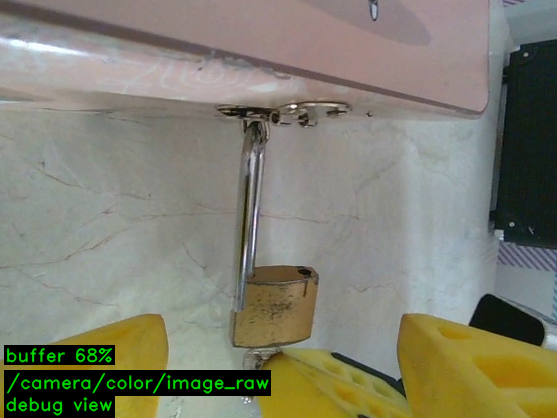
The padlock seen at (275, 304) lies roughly 4 centimeters from the fingertips.
